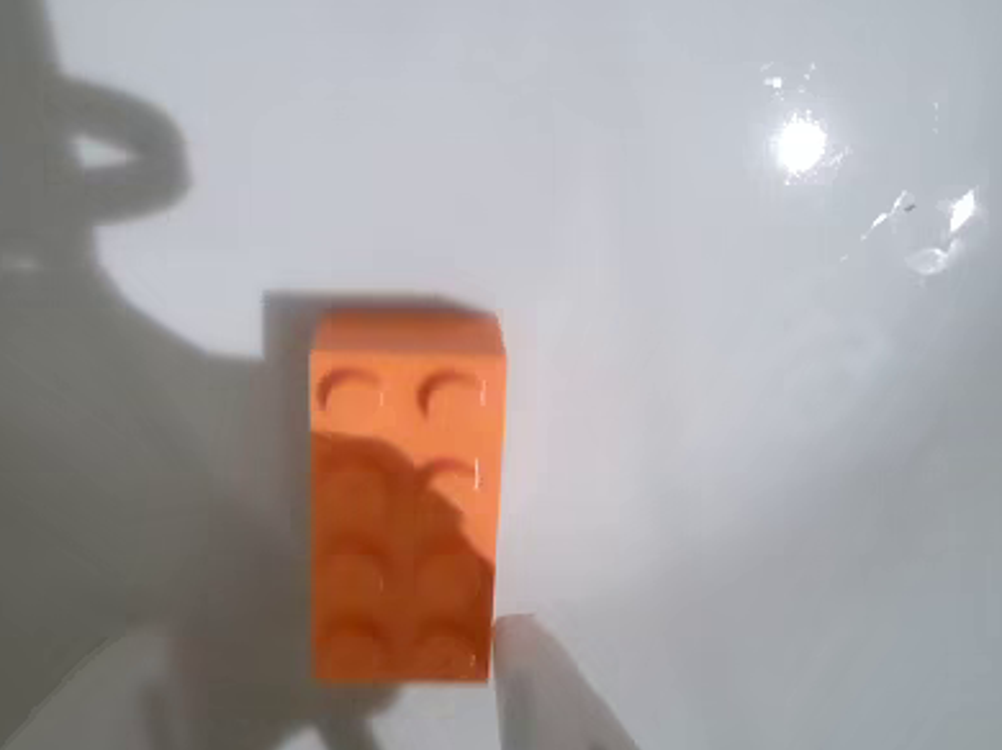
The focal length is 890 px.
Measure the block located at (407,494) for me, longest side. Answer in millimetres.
38 millimetres.
